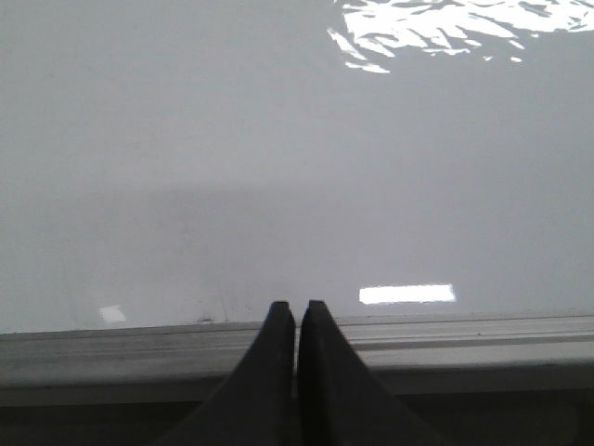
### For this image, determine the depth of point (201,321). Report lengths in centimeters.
The camera is 17.9 centimeters from point (201,321).

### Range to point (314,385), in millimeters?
The camera is 84 millimeters from point (314,385).

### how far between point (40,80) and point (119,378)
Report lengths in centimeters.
Roughly 12.2 centimeters in a straight line.

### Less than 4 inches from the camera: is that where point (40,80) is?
no

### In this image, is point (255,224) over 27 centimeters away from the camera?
no

